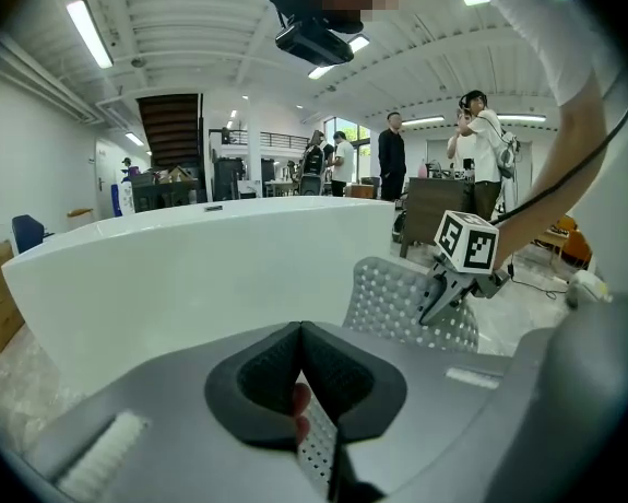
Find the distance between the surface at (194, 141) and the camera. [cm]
302.4
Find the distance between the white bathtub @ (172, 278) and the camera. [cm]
28.9
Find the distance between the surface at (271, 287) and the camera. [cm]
44.6
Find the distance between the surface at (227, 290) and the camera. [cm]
37.5
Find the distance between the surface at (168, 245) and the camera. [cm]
26.9
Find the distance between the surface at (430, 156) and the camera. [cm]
464.0
